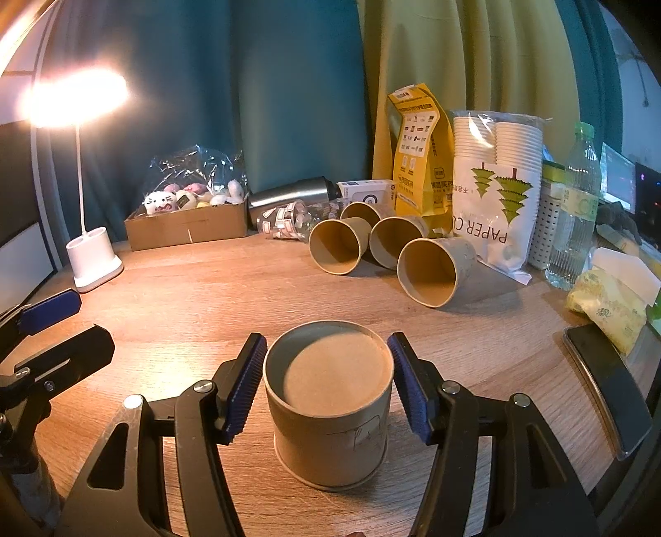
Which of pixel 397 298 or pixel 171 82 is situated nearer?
pixel 397 298

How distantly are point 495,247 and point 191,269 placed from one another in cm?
44.1

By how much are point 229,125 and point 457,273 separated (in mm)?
511

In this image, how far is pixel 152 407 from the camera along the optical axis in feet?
0.21

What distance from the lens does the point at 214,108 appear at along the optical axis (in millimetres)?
414

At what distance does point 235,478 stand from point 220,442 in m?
0.09

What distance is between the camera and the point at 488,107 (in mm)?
418

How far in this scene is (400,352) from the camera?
0.326 ft

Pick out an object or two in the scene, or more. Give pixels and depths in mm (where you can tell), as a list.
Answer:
- yellow bag [417, 153]: 372 mm
- cardboard box [186, 225]: 411 mm
- phone [607, 372]
- brown paper cup [331, 407]: 84 mm
- lamp [93, 260]
- water bottle [576, 215]

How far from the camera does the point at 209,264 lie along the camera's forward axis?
355mm

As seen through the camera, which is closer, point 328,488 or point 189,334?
point 328,488

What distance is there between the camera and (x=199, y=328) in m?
0.23

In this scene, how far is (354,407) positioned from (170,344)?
0.679 ft

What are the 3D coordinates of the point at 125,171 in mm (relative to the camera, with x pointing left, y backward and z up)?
(441, -397, 220)

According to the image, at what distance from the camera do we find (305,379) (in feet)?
0.31

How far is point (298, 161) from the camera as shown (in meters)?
0.47

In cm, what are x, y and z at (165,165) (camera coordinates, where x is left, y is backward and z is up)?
(32.9, -41.3, 21.8)

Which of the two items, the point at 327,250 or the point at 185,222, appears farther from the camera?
the point at 185,222
